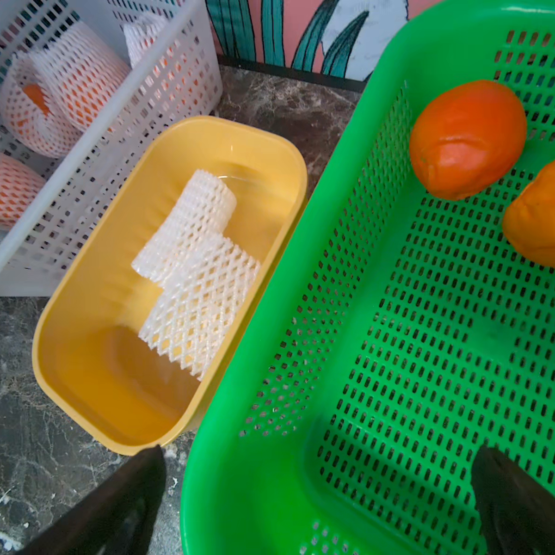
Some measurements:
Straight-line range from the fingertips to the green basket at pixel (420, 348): 16.4 centimeters.
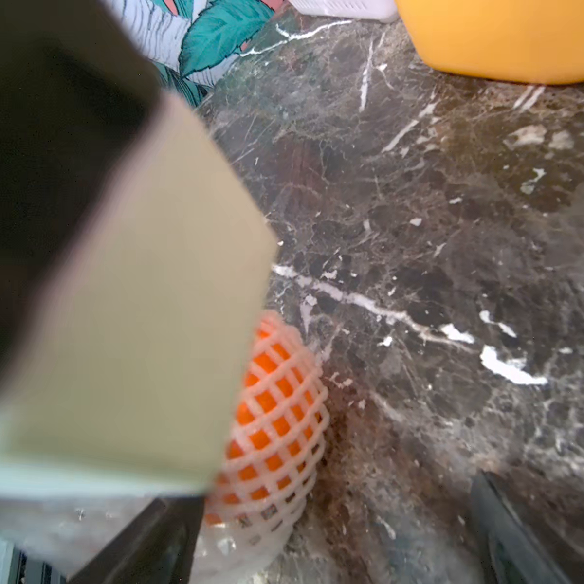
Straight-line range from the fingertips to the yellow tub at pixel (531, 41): 17.5 centimeters.
